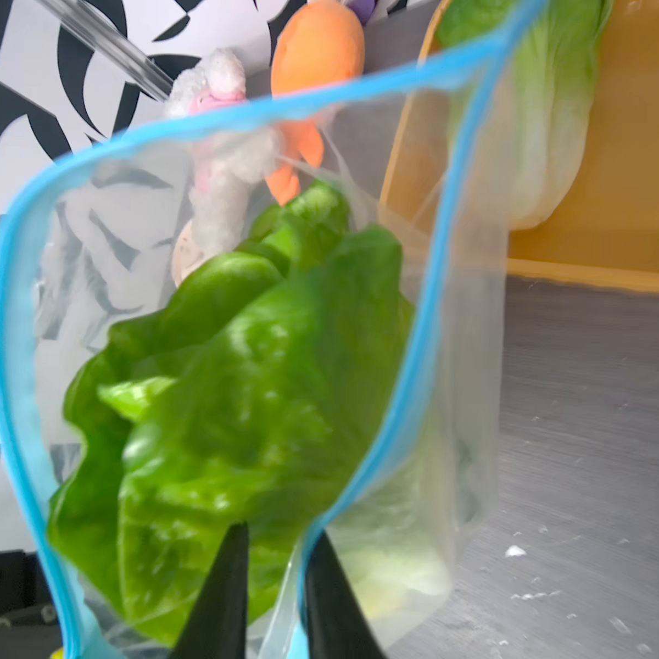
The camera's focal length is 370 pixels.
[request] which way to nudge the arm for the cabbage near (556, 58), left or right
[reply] Right
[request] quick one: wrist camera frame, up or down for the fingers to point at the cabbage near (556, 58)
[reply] Up
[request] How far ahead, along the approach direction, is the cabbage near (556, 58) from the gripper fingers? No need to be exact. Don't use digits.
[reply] Twenty-three centimetres
